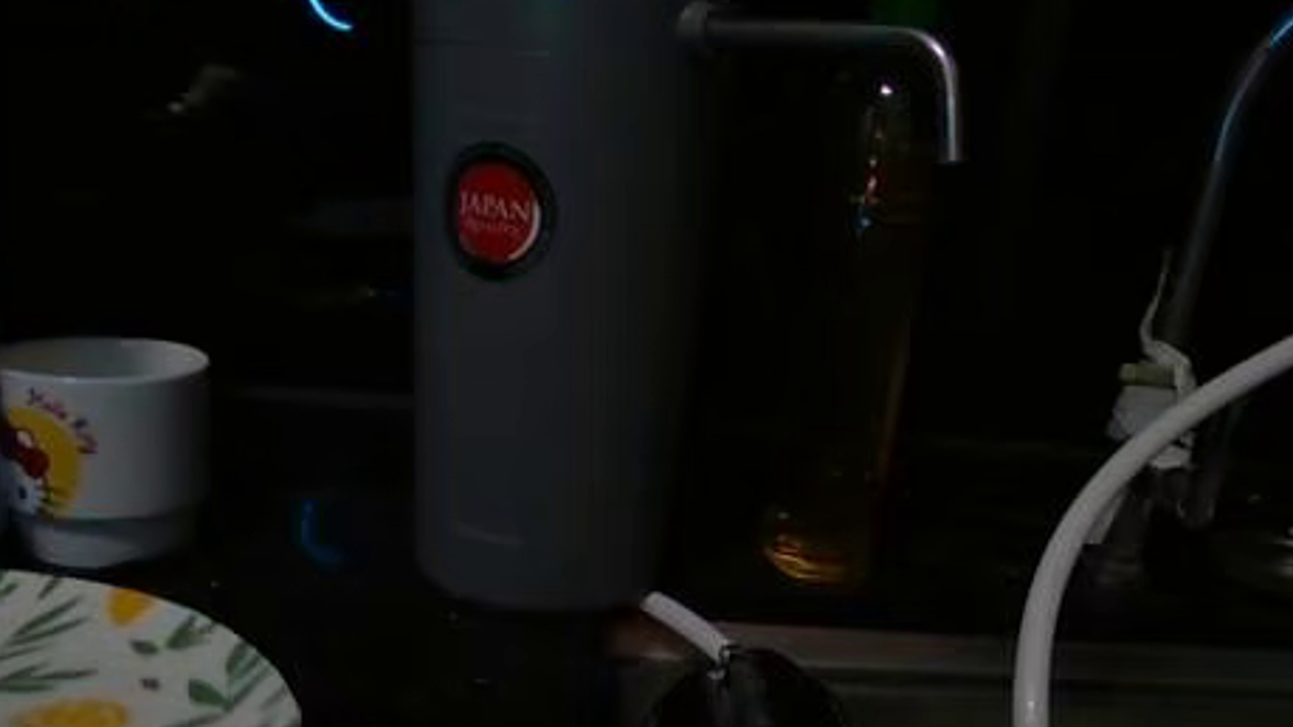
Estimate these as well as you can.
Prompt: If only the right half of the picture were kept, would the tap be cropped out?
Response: no

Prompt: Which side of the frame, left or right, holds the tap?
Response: right

